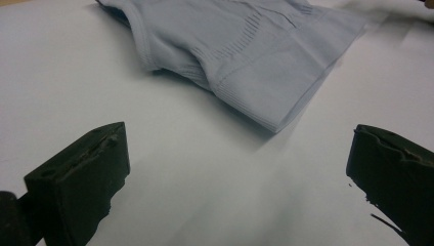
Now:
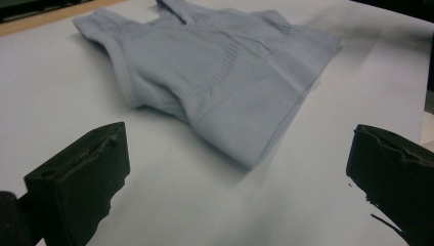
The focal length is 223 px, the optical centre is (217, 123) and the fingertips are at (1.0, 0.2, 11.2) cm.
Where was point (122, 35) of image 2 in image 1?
[141, 1]
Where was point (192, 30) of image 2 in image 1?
out of view
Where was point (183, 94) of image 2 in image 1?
[204, 56]
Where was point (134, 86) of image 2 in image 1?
[152, 47]
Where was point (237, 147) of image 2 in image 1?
[260, 109]
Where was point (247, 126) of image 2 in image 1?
[268, 93]
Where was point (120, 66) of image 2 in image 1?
[138, 27]
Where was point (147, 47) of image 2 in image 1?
[167, 12]
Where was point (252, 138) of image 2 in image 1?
[274, 104]
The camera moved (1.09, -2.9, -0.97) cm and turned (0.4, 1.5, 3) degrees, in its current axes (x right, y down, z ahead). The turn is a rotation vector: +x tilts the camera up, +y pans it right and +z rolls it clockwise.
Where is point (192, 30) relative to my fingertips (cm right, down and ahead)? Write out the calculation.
Match in image 1: out of view, so can't triangulate
Depth by eye ≈ 26.7 cm
Right of the camera = (x − centre x) × depth / focal length = (192 − 217) × 26.7 / 223 = -3.0 cm
Down from the camera = (y − centre y) × depth / focal length = (30 − 123) × 26.7 / 223 = -11.1 cm
From the fingertips = (right, down, depth) − fingertips = (-3.0, -11.1, 26.7) − (1.0, 0.2, 11.2) = (-4.0, -11.3, 15.5) cm
Between the fingers? no
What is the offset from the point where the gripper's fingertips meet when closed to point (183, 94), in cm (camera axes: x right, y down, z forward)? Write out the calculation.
Match in image 1: (204, 56)
Lens distortion: small
Without the rotation = (204, 56) rotated by (-0.4, -1.5, -3) degrees = (195, 58)
Shift in y = 58 − 94 = -36 px
Pixels from centre = 58 − 123 = -65 px
Depth = (focal length × move down − pixels from centre × move ahead) / shift = (223 × (-2.9) − (-65) × (-0.97)) / (-36) = (-646.7 − 63.05) / (-36) = -709.75 / (-36) = 19.7 cm
Right of the camera = (x − centre x) × depth / focal length = (183 − 217) × 19.7 / 223 = -3.0 cm
Down from the camera = (y − centre y) × depth / focal length = (94 − 123) × 19.7 / 223 = -2.6 cm
From the fingertips = (right, down, depth) − fingertips = (-3.0, -2.6, 19.7) − (1.0, 0.2, 11.2) = (-4.0, -2.8, 8.5) cm
Between the fingers? no
